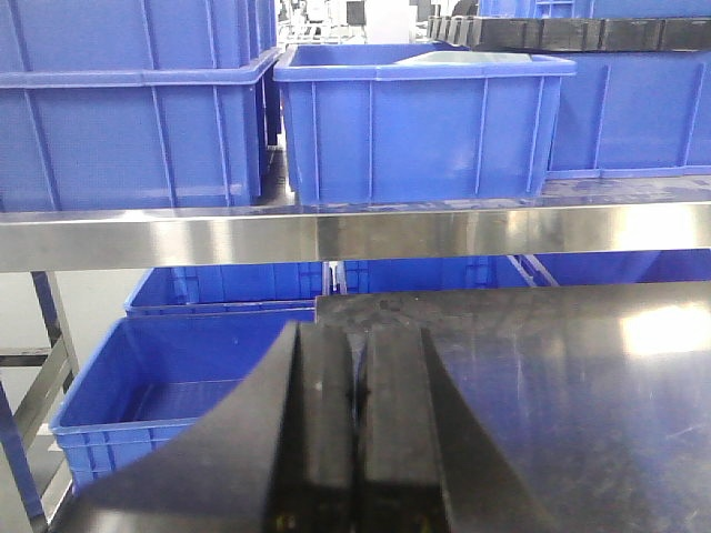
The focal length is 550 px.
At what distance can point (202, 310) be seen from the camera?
120.7 cm

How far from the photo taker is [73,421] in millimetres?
927

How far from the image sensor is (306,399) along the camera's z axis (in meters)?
0.093

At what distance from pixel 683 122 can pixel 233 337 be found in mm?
933

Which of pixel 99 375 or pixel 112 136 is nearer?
pixel 112 136

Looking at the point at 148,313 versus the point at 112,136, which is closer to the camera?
the point at 112,136

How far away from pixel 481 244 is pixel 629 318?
0.563ft

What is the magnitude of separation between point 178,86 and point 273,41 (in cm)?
31.7

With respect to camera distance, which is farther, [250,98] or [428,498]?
[250,98]

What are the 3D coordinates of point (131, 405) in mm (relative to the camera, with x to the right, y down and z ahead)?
(-452, 347, 1175)

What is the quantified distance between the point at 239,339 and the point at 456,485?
1202mm

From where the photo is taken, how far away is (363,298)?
673 millimetres

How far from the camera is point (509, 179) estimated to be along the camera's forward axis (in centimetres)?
65.9

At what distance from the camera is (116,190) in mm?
637

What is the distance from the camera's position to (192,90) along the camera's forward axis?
1.968 ft

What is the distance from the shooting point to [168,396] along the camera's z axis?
1.221 m

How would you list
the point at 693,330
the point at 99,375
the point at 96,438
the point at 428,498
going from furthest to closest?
the point at 99,375, the point at 96,438, the point at 693,330, the point at 428,498

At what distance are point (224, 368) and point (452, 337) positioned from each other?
2.658ft

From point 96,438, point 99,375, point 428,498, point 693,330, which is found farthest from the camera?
point 99,375

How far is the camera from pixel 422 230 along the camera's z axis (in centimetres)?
63.1

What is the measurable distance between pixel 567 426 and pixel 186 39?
0.528 m

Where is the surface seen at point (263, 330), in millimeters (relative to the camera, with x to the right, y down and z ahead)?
(-179, 196, 1226)

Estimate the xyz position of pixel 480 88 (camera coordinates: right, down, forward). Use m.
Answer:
(0.154, -0.175, 0.619)
